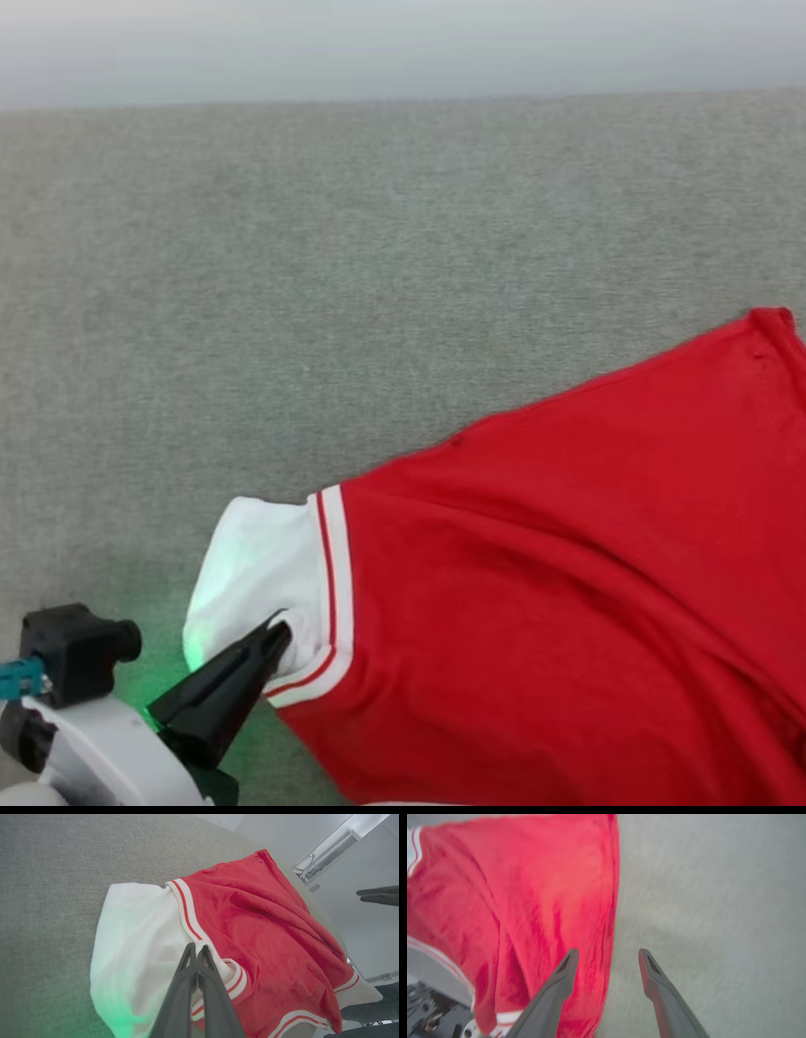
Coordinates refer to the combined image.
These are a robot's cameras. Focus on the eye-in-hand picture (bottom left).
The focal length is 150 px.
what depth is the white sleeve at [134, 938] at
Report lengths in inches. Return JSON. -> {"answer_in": 4.1}
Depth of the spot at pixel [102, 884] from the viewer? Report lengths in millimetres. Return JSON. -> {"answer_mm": 118}
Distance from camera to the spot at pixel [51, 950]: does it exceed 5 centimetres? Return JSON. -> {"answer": true}
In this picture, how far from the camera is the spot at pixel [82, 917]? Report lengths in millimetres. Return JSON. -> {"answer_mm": 100}
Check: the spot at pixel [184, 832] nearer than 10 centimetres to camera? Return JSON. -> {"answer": false}
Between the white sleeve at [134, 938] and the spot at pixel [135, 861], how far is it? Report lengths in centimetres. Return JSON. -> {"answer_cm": 8.3}
